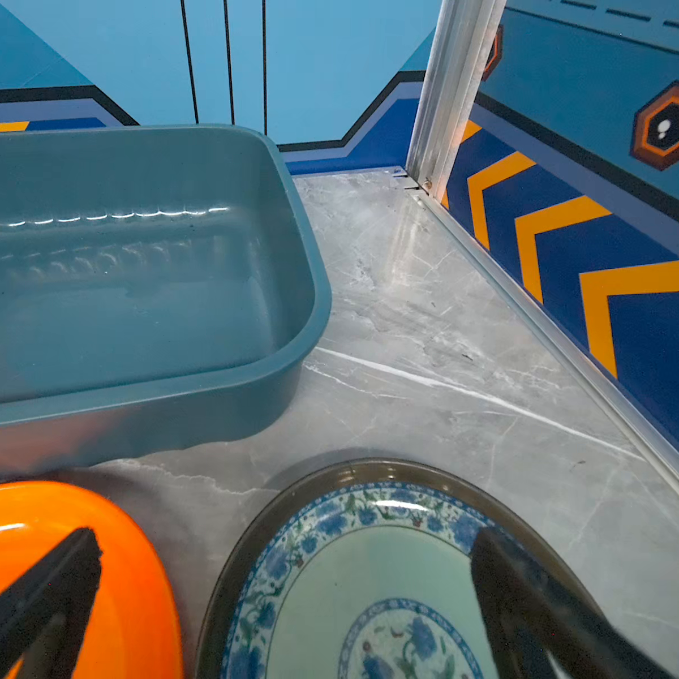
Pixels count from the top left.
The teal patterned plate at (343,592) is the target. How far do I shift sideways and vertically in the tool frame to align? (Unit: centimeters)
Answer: 2.7 centimeters right and 7.8 centimeters down
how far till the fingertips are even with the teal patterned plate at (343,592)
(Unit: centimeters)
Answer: 3.5 centimeters
